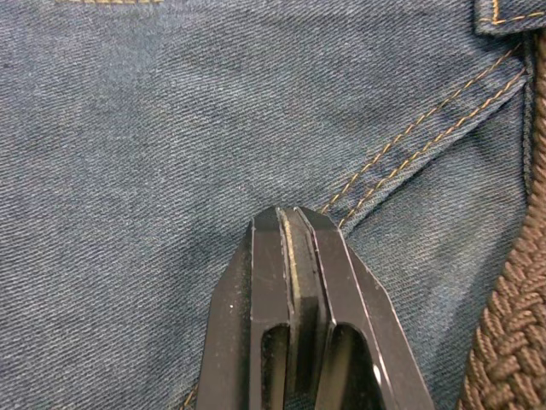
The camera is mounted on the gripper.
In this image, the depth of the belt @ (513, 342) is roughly 67mm.
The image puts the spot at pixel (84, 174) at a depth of 99mm.
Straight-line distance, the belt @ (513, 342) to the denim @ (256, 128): 80mm.
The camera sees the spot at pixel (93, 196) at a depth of 97mm.
